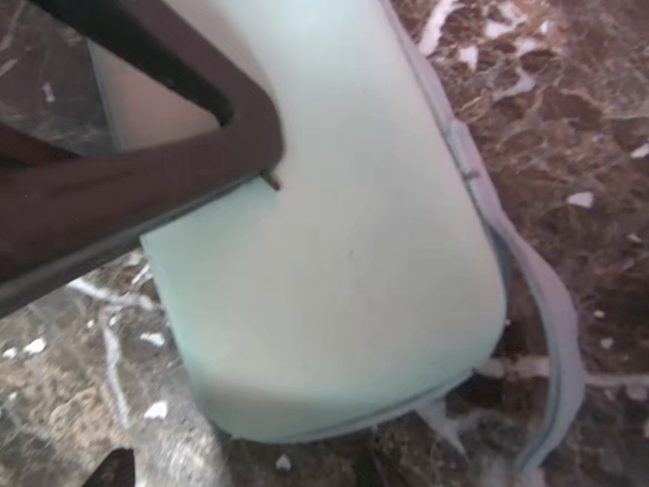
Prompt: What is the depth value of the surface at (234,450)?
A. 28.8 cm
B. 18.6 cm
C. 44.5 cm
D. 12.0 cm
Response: D.

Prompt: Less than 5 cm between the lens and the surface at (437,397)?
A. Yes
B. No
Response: B.

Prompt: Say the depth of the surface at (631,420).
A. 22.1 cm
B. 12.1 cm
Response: B.

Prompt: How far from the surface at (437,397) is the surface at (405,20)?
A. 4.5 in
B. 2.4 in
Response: A.

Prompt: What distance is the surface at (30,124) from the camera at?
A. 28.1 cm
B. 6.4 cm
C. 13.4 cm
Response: C.

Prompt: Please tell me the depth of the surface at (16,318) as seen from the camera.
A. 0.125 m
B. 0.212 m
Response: A.

